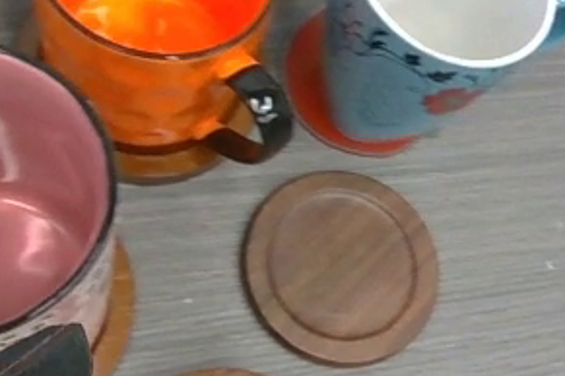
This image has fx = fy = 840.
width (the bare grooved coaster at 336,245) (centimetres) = 8.8
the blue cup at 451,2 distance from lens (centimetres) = 35.7
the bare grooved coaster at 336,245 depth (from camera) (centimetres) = 37.5
